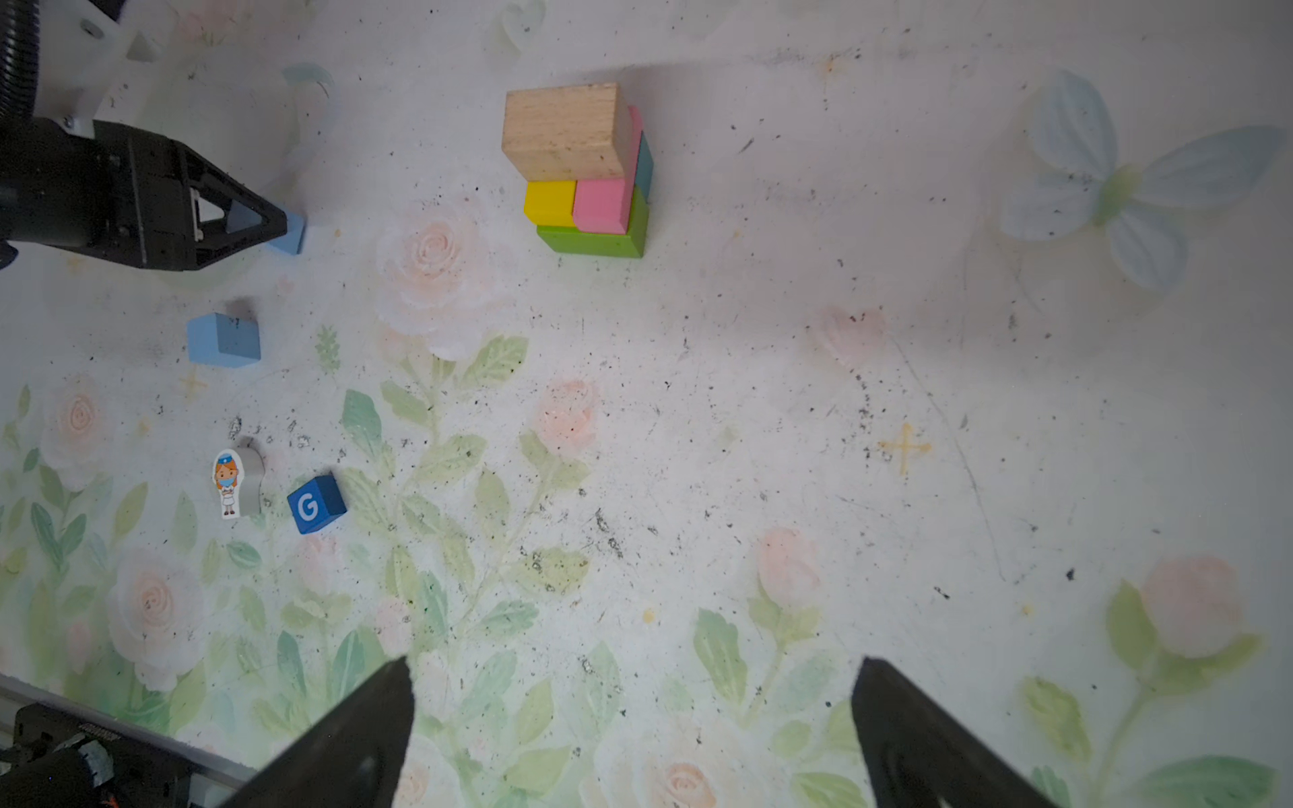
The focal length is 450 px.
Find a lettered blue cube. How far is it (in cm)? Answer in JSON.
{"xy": [316, 503], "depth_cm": 32.4}
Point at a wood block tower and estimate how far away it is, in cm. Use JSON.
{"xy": [572, 130], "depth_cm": 21.9}
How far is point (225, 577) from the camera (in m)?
0.362
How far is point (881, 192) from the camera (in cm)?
25.6
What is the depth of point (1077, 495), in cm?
23.0
